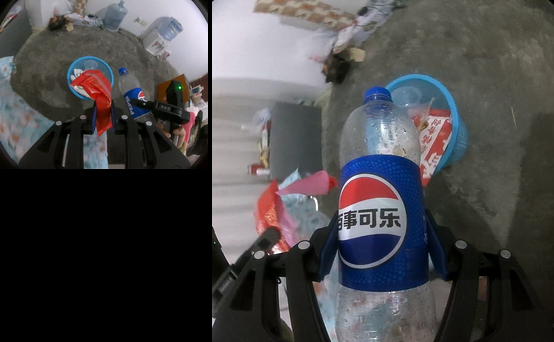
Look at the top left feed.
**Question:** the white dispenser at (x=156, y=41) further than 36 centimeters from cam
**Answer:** yes

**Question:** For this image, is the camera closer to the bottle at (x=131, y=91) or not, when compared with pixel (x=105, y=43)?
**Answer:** yes

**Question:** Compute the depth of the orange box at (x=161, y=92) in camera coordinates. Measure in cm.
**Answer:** 81.7 centimeters

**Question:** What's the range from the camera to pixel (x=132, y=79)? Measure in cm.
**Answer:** 21.6 centimeters

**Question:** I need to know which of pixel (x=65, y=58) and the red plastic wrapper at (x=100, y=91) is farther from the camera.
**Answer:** pixel (x=65, y=58)

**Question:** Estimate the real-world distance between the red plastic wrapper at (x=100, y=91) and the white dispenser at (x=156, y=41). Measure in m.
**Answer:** 1.220 meters

